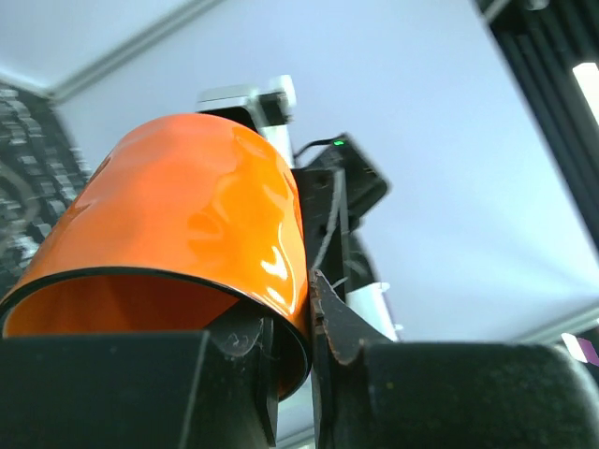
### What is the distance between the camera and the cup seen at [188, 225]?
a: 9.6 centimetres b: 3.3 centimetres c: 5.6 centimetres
a: 9.6 centimetres

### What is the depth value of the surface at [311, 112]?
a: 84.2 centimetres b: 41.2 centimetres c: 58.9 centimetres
a: 84.2 centimetres

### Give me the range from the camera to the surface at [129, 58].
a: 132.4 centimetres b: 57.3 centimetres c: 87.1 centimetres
c: 87.1 centimetres

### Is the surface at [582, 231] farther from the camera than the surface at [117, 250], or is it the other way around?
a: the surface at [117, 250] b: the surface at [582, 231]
b: the surface at [582, 231]

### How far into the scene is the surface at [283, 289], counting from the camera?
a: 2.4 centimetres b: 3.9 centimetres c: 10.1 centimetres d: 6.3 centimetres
c: 10.1 centimetres

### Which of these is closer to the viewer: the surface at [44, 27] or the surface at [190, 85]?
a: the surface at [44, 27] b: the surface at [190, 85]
a: the surface at [44, 27]

